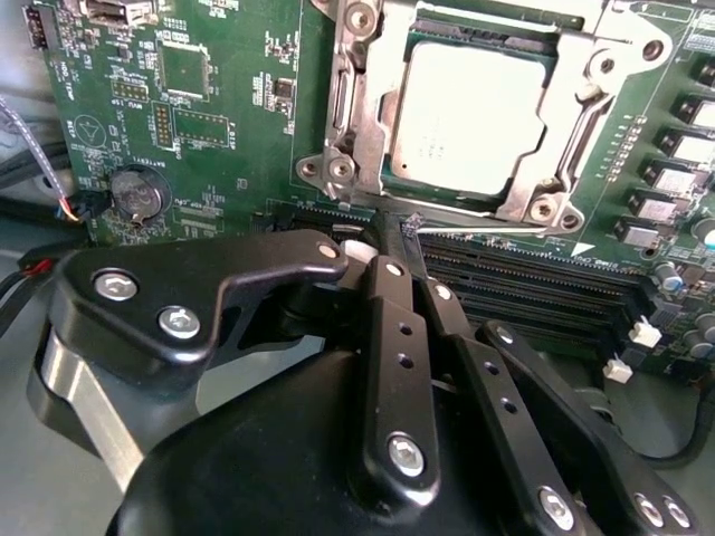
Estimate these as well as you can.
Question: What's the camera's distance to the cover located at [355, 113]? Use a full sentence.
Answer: Relative to the camera, the cover located at [355, 113] sits at a depth of 140 millimetres.

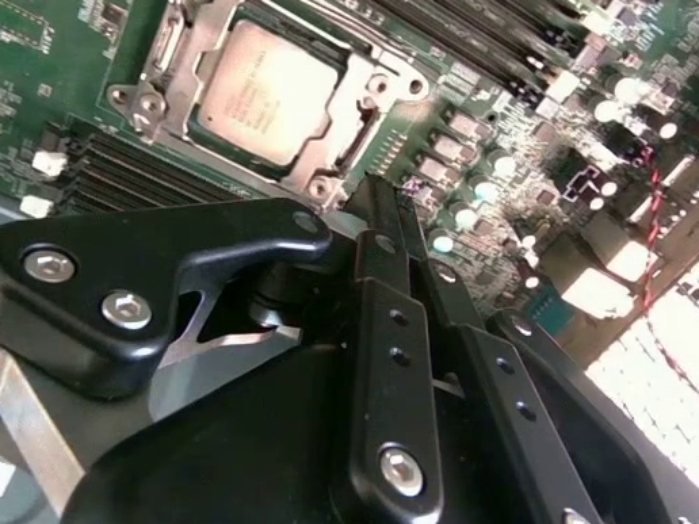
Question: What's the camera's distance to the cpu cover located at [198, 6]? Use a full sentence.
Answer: Relative to the camera, the cpu cover located at [198, 6] sits at a depth of 173 millimetres.

